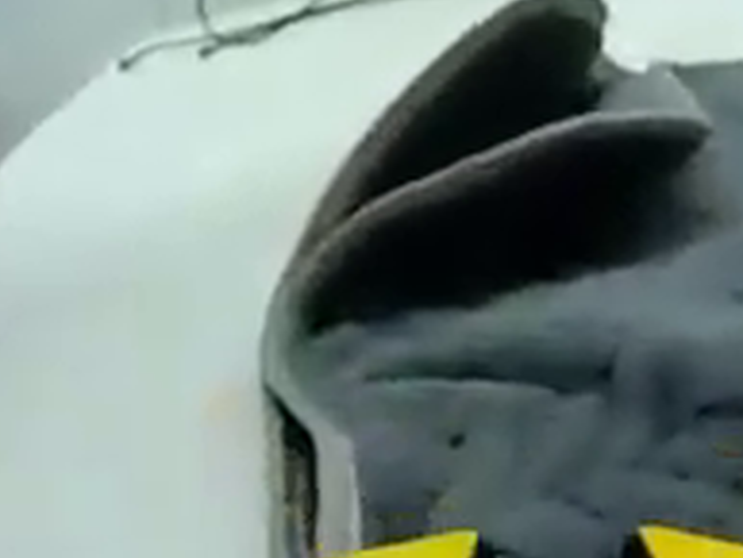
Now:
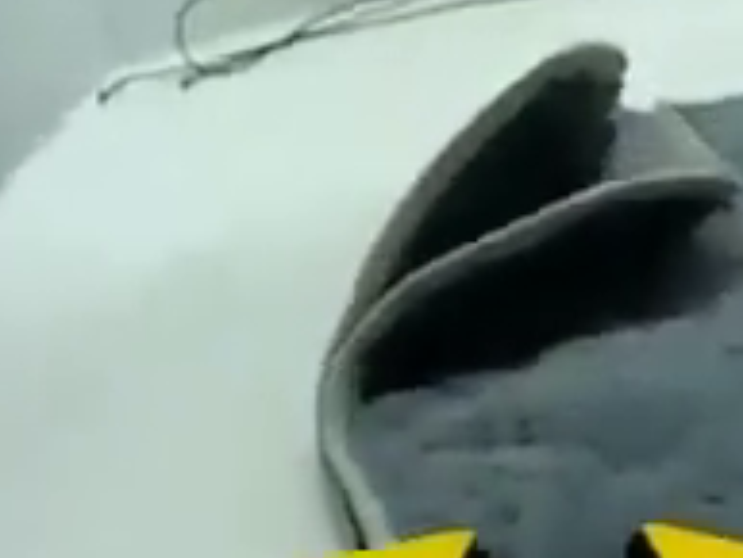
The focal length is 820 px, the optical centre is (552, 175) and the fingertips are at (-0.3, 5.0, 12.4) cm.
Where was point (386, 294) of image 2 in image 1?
[340, 226]
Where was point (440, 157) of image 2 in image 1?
[402, 89]
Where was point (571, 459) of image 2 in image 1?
[527, 395]
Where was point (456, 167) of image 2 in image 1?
[417, 99]
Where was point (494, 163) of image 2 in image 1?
[458, 102]
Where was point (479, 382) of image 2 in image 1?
[434, 319]
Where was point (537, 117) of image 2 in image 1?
[505, 60]
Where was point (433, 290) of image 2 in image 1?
[384, 222]
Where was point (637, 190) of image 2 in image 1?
[599, 128]
